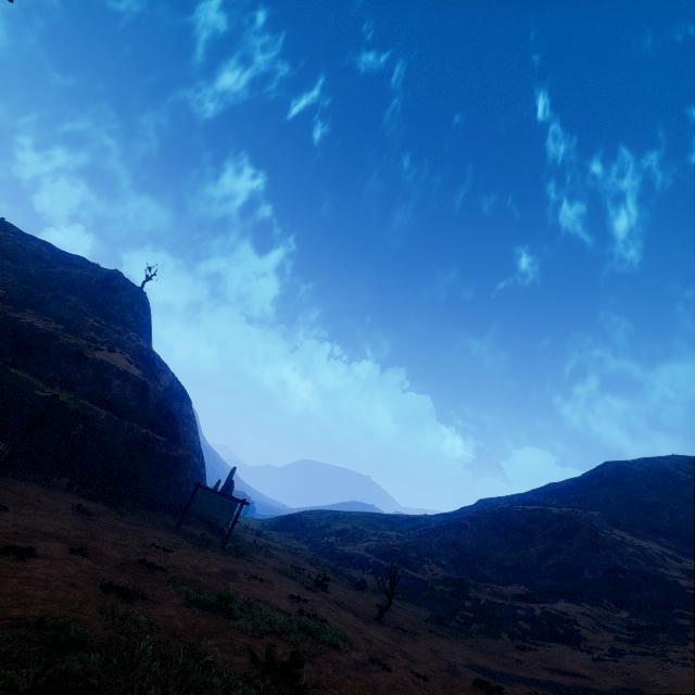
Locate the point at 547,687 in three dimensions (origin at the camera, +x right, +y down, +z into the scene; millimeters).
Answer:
(5761, 9789, 9992)

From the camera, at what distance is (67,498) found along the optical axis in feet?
40.4

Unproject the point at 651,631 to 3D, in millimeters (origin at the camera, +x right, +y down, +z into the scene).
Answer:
(14043, 13139, 16078)

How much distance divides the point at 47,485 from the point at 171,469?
8.67 m

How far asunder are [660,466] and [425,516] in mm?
29656

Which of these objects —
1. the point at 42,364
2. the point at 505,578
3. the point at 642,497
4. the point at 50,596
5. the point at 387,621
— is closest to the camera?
the point at 50,596

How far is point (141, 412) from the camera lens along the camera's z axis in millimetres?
22281

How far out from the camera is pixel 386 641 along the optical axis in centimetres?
1013

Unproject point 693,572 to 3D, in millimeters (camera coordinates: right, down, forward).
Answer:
(20979, 13668, 21078)

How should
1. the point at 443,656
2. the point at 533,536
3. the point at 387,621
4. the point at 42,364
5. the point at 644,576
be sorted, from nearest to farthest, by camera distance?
the point at 443,656
the point at 387,621
the point at 42,364
the point at 644,576
the point at 533,536

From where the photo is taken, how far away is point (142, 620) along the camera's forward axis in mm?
5367

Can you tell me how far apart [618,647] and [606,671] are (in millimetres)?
3781

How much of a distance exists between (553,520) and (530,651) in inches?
659

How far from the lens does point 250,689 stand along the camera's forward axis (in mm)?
4371

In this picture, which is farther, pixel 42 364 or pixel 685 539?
pixel 685 539

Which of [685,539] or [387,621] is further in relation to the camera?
[685,539]

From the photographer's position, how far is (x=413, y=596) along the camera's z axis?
22125 mm

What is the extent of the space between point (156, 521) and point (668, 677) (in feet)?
67.7

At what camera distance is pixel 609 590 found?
20219mm

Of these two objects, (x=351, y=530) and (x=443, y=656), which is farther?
(x=351, y=530)

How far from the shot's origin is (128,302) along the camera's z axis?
41.2m

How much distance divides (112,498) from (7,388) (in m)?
6.50

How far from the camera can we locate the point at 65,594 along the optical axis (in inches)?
210
